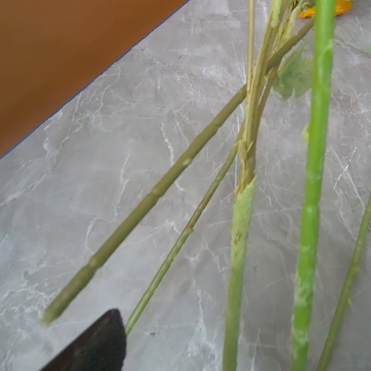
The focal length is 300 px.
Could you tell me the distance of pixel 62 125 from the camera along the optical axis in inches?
15.01

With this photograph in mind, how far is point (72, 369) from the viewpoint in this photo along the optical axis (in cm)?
8.5

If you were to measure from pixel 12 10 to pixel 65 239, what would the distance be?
0.26m

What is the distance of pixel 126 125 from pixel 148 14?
0.23 m

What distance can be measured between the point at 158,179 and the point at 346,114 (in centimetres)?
17.6

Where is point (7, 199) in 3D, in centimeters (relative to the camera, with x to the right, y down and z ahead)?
(-15.9, 0.9, 35.1)

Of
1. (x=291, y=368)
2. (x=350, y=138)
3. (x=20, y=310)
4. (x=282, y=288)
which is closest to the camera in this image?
(x=291, y=368)

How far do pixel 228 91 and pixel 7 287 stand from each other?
0.24 meters

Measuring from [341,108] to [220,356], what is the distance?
0.668 ft

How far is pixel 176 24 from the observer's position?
0.41 m

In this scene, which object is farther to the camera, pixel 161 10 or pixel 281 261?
pixel 161 10

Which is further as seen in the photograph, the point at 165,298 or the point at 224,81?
the point at 224,81

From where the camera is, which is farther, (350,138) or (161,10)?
(161,10)

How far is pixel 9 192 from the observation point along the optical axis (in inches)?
13.99

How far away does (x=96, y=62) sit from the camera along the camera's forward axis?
0.47 metres

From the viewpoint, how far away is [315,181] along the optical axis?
0.09 meters

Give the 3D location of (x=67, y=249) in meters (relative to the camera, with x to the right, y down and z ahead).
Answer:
(-0.090, 0.046, 0.293)

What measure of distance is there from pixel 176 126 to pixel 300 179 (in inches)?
5.48

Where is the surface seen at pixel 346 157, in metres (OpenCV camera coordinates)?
(0.129, -0.021, 0.223)

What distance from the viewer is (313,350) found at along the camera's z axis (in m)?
0.18

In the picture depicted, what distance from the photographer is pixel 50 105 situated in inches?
18.07

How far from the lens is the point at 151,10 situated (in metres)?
0.47

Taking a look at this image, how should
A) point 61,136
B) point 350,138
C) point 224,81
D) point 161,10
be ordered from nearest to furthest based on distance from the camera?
point 350,138 → point 224,81 → point 61,136 → point 161,10
